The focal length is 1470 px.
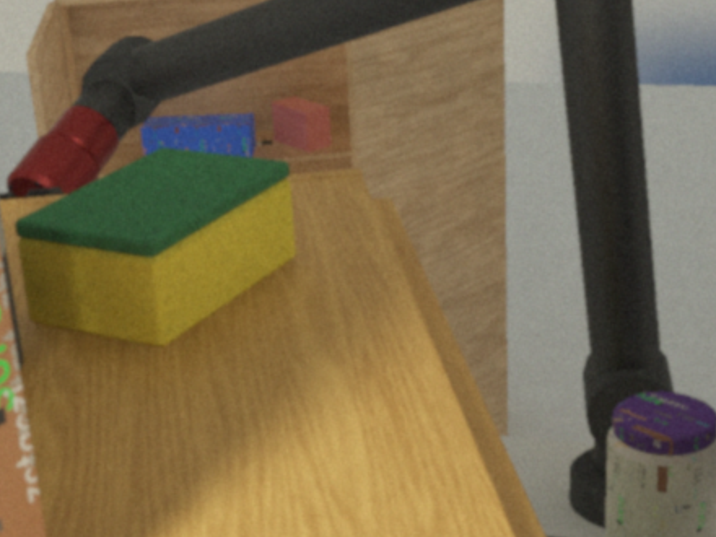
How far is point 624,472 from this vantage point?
3.387 ft

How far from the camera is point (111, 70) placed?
52.87 inches

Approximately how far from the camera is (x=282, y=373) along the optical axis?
0.462 meters

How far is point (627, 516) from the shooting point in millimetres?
1042

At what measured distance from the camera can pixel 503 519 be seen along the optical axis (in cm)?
37.5

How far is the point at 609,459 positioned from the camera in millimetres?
1050
